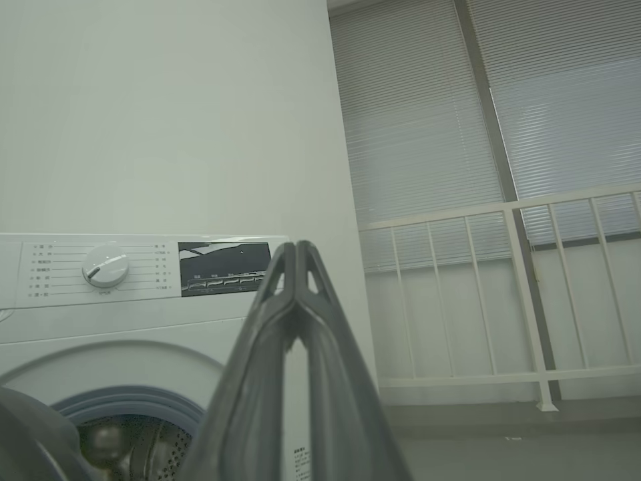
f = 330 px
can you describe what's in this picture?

a gripper's grey fingers point towards a white front-loading washing machine with its door open, next to a plain wall, with a white railing and windows with blinds on the right.

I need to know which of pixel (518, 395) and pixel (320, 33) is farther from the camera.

Pixel (518, 395) lies farther out.

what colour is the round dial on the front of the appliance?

white, maybe slightly silvery

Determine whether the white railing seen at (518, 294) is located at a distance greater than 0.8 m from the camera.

yes

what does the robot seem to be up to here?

it seems to be working at an open washing machine, perhaps loading or unloading it.

